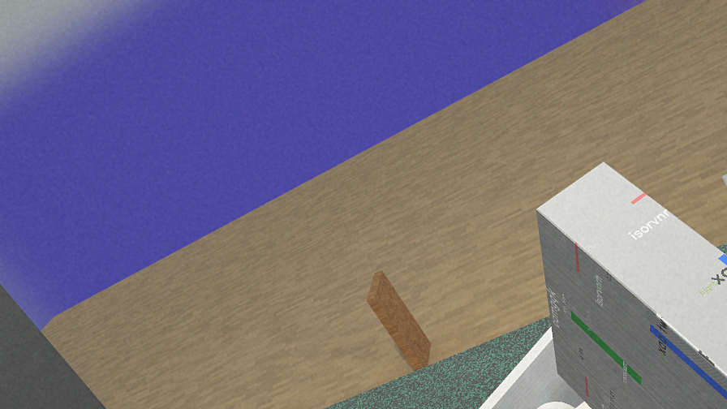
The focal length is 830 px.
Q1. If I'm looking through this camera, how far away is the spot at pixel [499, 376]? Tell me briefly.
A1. The spot at pixel [499, 376] sits 39 inches from the camera.

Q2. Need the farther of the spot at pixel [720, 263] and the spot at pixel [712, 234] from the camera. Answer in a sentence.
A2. Seen from the camera, of the spot at pixel [720, 263] and the spot at pixel [712, 234] the further one is the spot at pixel [712, 234].

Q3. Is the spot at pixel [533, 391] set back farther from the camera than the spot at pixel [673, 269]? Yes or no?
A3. yes

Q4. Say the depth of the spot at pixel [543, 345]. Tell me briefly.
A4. The spot at pixel [543, 345] sits 30 inches from the camera.

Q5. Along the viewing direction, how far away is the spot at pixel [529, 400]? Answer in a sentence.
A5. Looking through the camera, the spot at pixel [529, 400] is about 29 inches away.

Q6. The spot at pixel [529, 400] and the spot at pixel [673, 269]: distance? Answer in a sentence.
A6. In the real scene, the spot at pixel [529, 400] and the spot at pixel [673, 269] are separated by 13 inches, point to point.

